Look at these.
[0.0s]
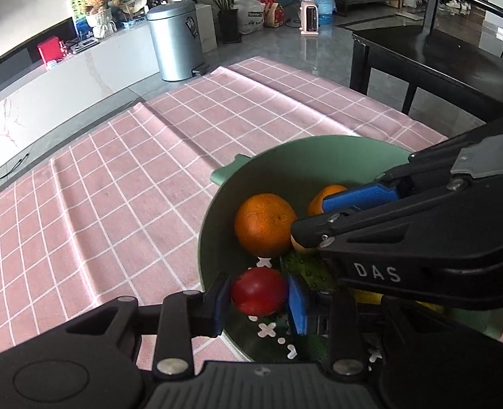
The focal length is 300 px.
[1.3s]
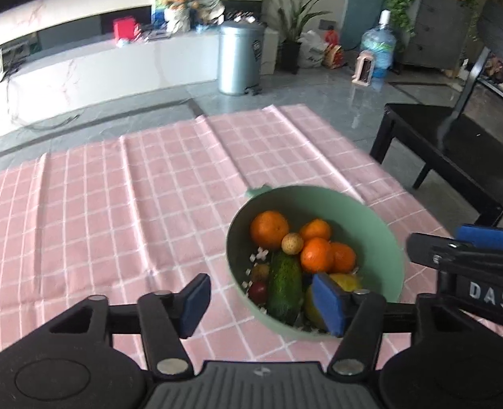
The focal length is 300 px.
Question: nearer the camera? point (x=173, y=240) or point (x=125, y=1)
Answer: Point (x=173, y=240)

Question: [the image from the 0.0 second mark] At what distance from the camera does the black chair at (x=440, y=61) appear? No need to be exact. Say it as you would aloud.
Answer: Fifty centimetres

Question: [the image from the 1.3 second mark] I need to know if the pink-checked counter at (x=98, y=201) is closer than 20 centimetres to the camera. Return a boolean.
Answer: False

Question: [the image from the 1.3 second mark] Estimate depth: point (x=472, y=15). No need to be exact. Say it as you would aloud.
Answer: Two hundred fifteen centimetres

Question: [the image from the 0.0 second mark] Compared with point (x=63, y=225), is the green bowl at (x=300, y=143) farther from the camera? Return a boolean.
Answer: False

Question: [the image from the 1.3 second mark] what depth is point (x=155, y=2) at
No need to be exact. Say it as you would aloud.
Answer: One hundred forty-five centimetres

